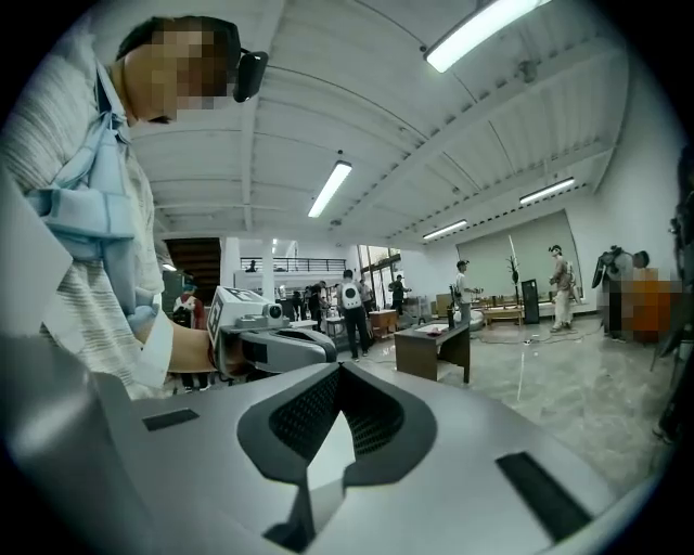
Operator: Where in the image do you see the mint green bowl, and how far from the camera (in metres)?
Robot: Mint green bowl not visible.
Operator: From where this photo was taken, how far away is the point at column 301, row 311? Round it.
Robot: 3.7 meters.
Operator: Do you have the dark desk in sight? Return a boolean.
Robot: True
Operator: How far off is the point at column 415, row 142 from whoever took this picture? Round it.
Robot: 1.6 meters.
